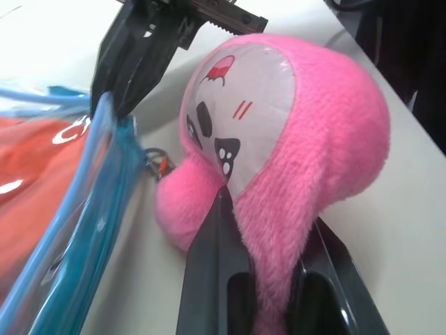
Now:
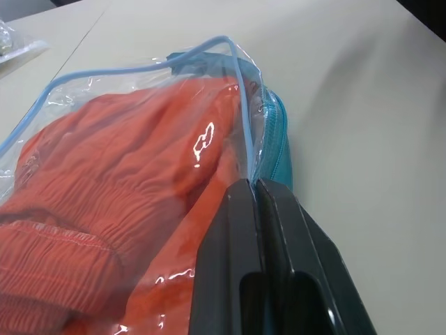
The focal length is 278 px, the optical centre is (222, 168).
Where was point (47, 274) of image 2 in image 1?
out of view
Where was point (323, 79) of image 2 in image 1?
hidden
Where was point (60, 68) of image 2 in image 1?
out of view
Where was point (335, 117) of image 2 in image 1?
hidden
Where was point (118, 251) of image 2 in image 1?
out of view
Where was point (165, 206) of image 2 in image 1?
out of view
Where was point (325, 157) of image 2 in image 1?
hidden
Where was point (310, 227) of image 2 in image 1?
on the gripper
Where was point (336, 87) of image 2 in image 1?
hidden
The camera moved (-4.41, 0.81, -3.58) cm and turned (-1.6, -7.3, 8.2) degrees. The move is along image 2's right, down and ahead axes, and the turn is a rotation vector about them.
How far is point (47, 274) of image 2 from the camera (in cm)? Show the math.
In image 1: out of view, so can't triangulate
Depth ≈ 10.3 cm
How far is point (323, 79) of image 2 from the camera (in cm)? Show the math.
In image 1: hidden, so can't triangulate
Depth ≈ 22.9 cm
